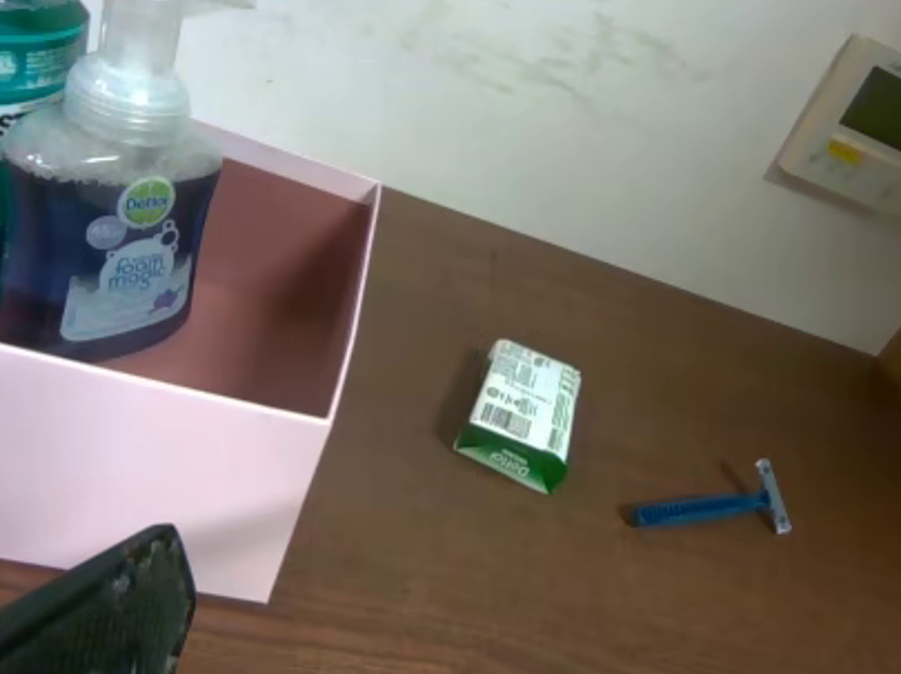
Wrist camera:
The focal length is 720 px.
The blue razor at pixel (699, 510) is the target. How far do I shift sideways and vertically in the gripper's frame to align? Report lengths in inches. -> Right 3.5 inches and down 7.9 inches
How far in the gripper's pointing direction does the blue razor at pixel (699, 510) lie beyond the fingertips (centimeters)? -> About 24.6 centimeters
